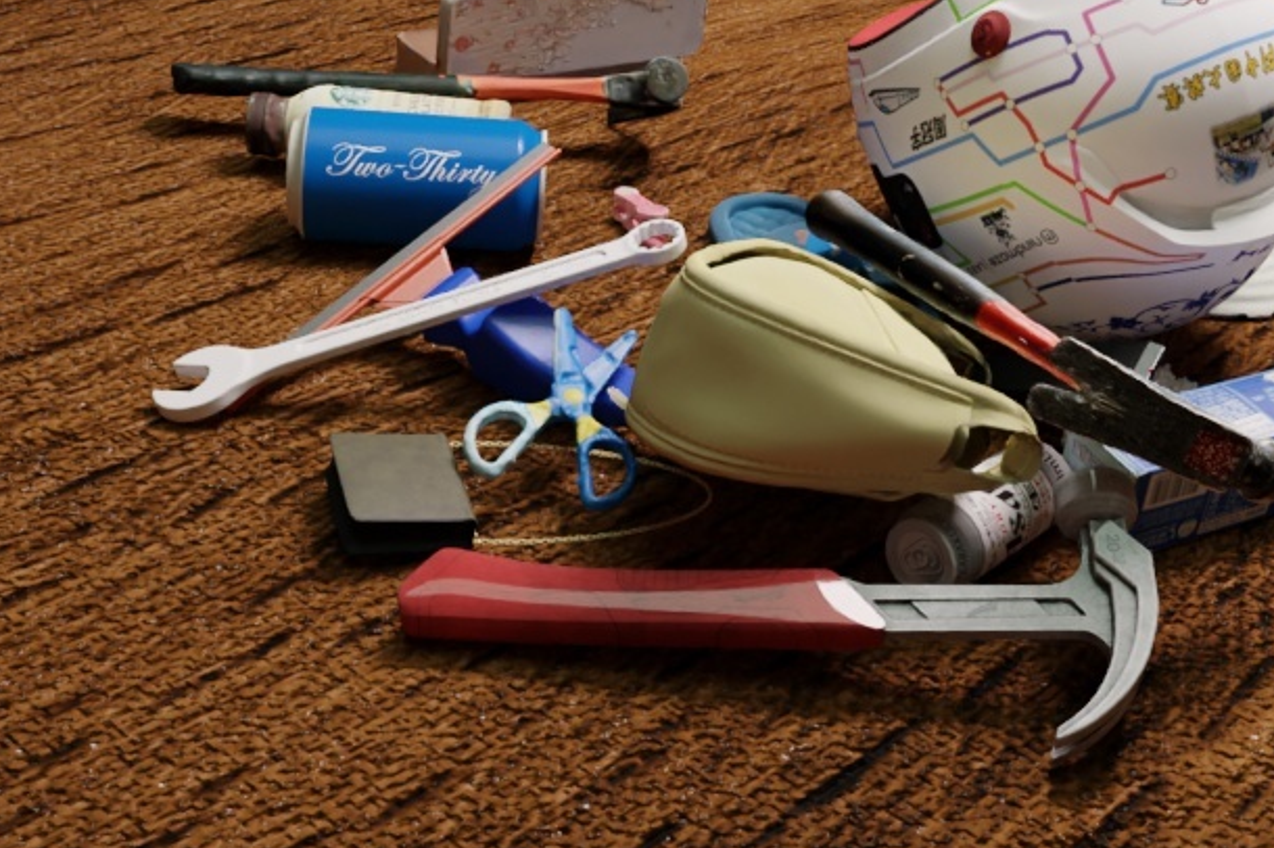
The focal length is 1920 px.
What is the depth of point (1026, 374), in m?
1.003
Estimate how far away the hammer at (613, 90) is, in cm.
127.3
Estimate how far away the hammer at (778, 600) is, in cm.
80.3
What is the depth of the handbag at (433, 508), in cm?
89.8
